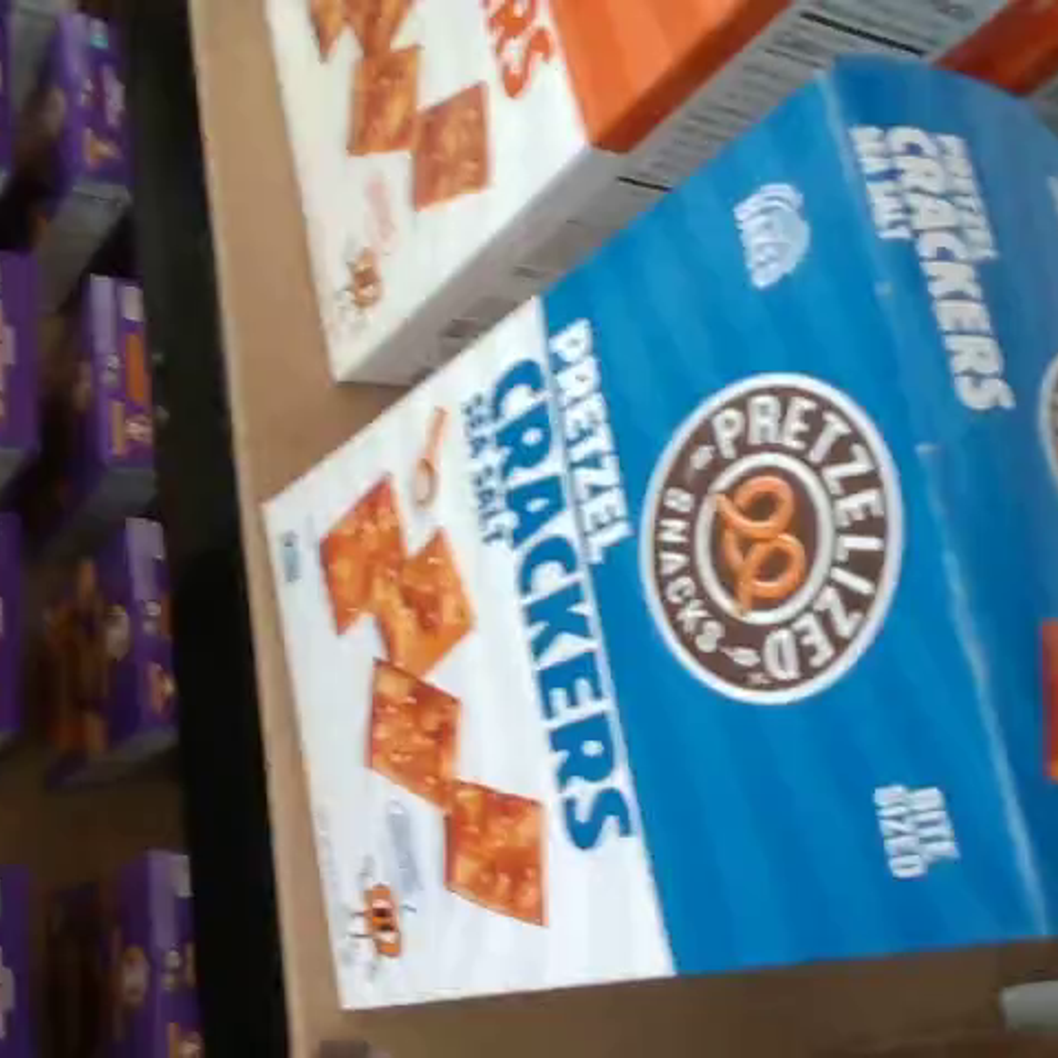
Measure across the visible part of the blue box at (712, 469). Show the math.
Actual size ≈ 14.0 cm
Edges: (678, 190), (775, 965)
Size in the image = √((775 - 678)² + (965 - 190)²) = 781 px
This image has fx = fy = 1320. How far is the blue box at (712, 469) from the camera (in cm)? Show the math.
Distance from the camera = focal length × actual size / size in the image = 1320 × 14.0 / 781 = 23.7 cm
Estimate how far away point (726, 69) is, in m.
0.29
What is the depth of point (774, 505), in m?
0.23
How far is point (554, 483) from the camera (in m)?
0.28
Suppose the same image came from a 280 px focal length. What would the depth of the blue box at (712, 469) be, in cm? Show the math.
Distance from the camera = focal length × actual size / size in the image = 280 × 14.0 / 781 = 5.0 cm
